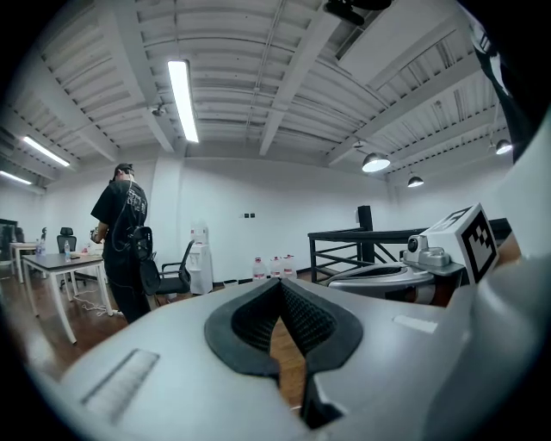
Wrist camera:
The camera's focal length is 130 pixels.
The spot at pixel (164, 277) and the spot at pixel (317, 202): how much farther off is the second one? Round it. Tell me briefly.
Roughly 1.6 m farther from the camera.
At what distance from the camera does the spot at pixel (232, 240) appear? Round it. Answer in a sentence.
I'd estimate 2.3 m.
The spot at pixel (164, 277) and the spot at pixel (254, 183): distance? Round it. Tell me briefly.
Roughly 2.2 m.
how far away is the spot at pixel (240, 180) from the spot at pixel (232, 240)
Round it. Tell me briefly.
Approximately 1.2 m.
